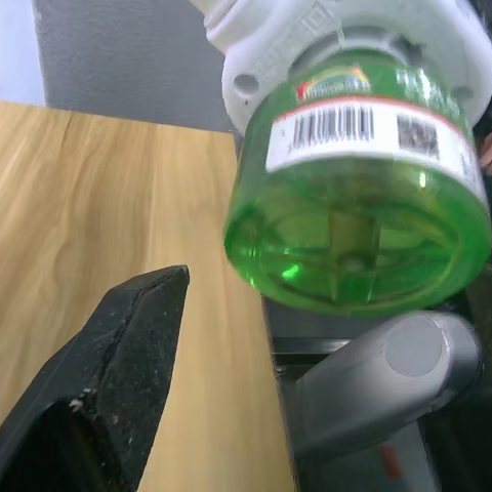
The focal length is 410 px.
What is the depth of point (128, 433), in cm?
6.5
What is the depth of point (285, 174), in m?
0.07
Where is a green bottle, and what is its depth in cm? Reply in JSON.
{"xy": [359, 212], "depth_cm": 7.4}
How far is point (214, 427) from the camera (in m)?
0.27
